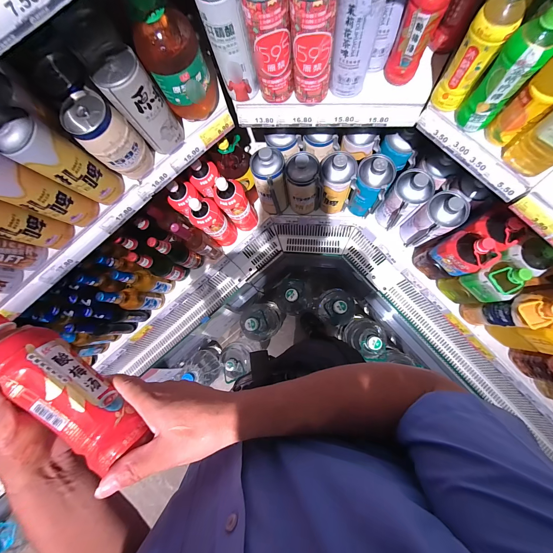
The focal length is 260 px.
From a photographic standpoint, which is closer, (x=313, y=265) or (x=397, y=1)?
(x=397, y=1)

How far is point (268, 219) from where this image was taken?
984mm

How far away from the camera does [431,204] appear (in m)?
0.72

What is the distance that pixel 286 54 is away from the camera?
0.49m

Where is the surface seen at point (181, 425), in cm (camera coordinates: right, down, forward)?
(-8.9, 14.0, 24.1)

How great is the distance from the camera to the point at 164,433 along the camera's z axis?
24.5 cm

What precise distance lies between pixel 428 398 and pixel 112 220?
704mm

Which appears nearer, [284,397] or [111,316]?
[284,397]

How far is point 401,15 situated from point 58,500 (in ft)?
2.87

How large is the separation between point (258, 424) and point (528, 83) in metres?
0.66

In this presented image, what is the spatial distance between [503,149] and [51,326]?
128.5 cm

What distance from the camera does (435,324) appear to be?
94.1cm

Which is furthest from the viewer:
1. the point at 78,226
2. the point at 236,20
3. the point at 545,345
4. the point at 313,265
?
the point at 313,265

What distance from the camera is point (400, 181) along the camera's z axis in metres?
0.74

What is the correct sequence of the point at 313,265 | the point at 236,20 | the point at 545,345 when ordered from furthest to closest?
the point at 313,265 > the point at 545,345 > the point at 236,20

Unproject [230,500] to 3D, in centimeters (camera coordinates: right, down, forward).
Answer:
(-4.1, 20.1, 23.0)

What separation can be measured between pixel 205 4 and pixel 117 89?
0.20 metres

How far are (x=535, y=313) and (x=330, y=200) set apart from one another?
0.61 metres

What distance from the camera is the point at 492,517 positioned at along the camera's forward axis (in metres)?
0.17

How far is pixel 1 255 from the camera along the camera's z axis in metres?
0.53

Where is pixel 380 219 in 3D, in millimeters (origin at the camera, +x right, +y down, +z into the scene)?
(379, -209, 936)

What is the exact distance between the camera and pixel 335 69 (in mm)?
524

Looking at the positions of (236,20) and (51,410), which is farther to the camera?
(236,20)
